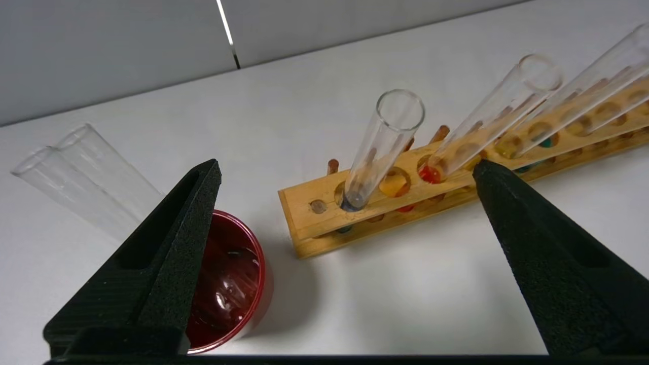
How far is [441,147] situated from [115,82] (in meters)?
0.32

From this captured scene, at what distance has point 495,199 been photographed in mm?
109

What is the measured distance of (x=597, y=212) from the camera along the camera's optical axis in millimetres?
301

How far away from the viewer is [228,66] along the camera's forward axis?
0.35 m

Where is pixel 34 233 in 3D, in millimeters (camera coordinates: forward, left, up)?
(287, 255, -48)

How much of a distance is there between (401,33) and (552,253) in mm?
359

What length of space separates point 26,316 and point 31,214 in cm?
8.9

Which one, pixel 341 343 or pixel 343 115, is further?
pixel 343 115

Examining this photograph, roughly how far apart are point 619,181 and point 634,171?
2.1 centimetres

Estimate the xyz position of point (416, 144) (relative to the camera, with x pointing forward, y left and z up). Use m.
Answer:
(0.325, -0.094, 0.036)

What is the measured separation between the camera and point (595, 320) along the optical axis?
68mm

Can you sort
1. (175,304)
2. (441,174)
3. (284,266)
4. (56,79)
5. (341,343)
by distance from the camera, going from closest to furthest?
(175,304) < (441,174) < (341,343) < (284,266) < (56,79)

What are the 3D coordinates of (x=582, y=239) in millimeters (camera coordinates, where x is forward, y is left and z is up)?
(81, -66, -15)

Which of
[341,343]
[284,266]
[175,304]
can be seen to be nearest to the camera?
[175,304]

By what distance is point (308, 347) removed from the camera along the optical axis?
0.839ft

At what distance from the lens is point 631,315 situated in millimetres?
63

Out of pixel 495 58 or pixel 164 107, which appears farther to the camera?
pixel 495 58

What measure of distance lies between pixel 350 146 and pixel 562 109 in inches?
6.99

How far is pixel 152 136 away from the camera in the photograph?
0.33 meters

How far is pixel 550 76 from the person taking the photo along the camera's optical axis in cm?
12.6

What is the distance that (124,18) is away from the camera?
0.886 ft

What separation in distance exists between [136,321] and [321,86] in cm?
31.6
